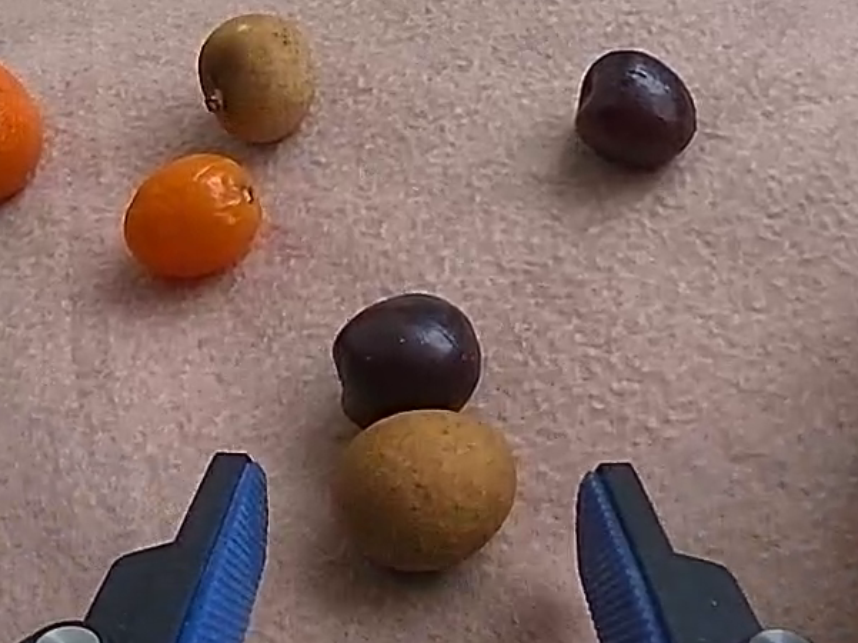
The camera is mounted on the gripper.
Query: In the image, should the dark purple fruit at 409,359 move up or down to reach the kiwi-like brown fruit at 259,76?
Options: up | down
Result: up
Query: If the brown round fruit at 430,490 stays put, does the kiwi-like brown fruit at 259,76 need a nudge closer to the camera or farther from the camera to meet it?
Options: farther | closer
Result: closer
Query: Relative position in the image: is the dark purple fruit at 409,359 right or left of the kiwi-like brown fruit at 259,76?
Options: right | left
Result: right
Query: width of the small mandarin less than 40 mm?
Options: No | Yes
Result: Yes
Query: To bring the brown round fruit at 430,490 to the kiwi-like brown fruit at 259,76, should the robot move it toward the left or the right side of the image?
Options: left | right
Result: left
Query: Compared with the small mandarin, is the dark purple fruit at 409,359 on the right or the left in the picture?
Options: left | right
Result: right
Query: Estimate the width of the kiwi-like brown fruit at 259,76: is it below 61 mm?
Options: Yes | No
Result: Yes
